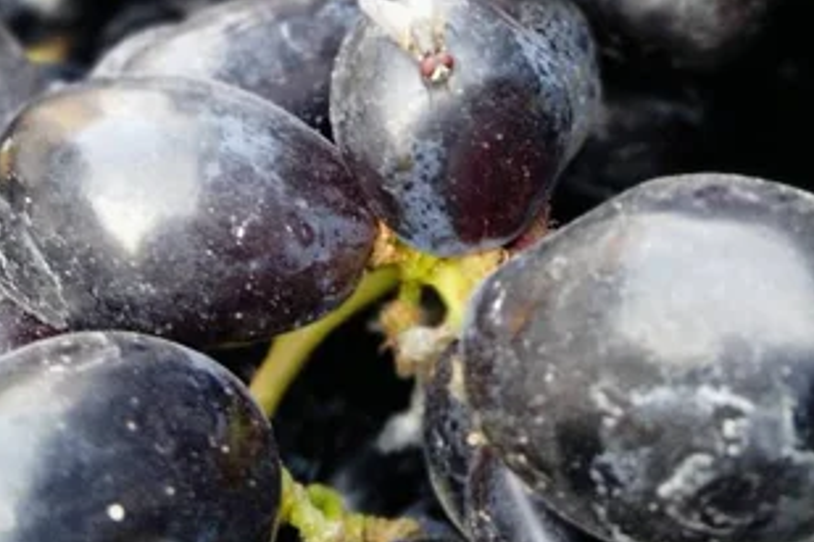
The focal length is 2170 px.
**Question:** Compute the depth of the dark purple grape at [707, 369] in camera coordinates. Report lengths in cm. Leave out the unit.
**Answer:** 11

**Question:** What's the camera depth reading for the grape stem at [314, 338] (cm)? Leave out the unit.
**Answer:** 14

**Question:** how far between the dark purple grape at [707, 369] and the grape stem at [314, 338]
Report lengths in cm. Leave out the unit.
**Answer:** 4

